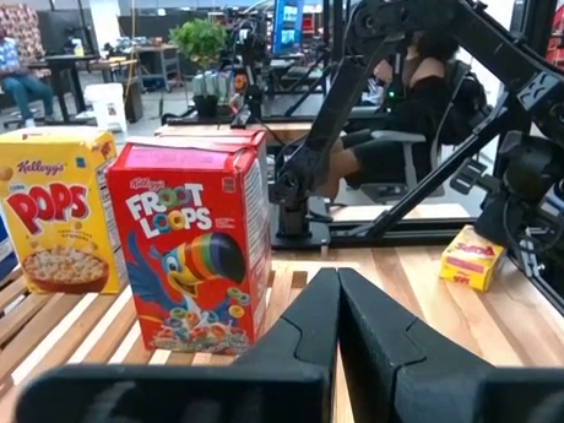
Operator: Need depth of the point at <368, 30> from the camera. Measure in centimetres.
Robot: 49.8 centimetres
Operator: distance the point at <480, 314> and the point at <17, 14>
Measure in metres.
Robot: 5.566 metres
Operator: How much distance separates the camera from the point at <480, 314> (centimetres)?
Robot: 52.6 centimetres
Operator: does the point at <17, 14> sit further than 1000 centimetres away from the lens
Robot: nope
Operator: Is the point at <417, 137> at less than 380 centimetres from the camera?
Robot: yep
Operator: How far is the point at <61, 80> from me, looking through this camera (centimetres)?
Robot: 487.4 centimetres
